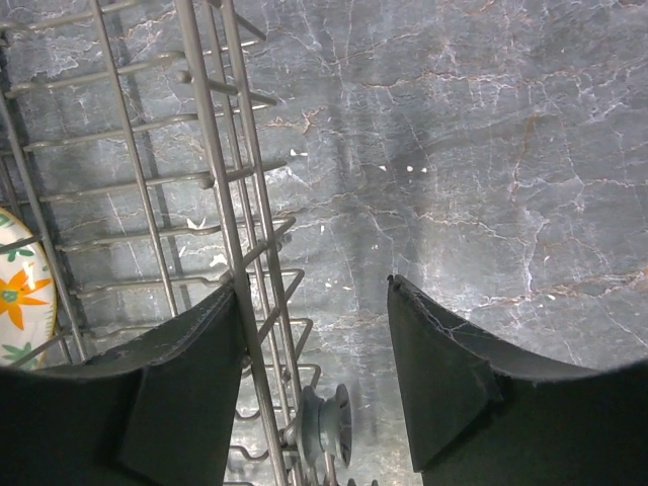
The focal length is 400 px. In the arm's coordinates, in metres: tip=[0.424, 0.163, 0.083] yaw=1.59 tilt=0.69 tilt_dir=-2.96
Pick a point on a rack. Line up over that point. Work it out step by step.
Rack: pixel (248, 233)
Going straight down, the gripper lands at: (336, 249)
Error right in the image ~ -0.046 m
Error up in the image ~ 0.010 m
Image right, in the arm's axes = (cos(yaw), sin(yaw)) = (cos(1.59), sin(1.59)) = (-0.019, 1.000)
Image up, in the arm's axes = (-sin(yaw), cos(yaw)) = (-1.000, -0.019)
Move = error right * image right + error up * image up = -0.046 * (-0.019, 1.000) + 0.010 * (-1.000, -0.019) = (-0.009, -0.046) m
New position = tip + move = (0.424, 0.163) + (-0.009, -0.046) = (0.415, 0.117) m
Distance to move = sqrt((-0.009)**2 + (-0.046)**2) = 0.047 m
Lined up already (within 0.02 m)? 0.047 >= 0.02, so no
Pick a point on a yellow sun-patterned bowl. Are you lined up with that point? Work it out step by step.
Yellow sun-patterned bowl: pixel (27, 293)
Going straight down, the gripper lands at: (336, 249)
Error right in the image ~ -0.182 m
Error up in the image ~ -0.029 m
Image right, in the arm's axes = (cos(yaw), sin(yaw)) = (cos(1.59), sin(1.59)) = (-0.019, 1.000)
Image up, in the arm's axes = (-sin(yaw), cos(yaw)) = (-1.000, -0.019)
Move = error right * image right + error up * image up = -0.182 * (-0.019, 1.000) + (-0.029) * (-1.000, -0.019) = (0.032, -0.181) m
New position = tip + move = (0.424, 0.163) + (0.032, -0.181) = (0.456, -0.018) m
Distance to move = sqrt(0.032**2 + (-0.181)**2) = 0.184 m
Lined up (within 0.02 m)? 0.184 >= 0.02, so no
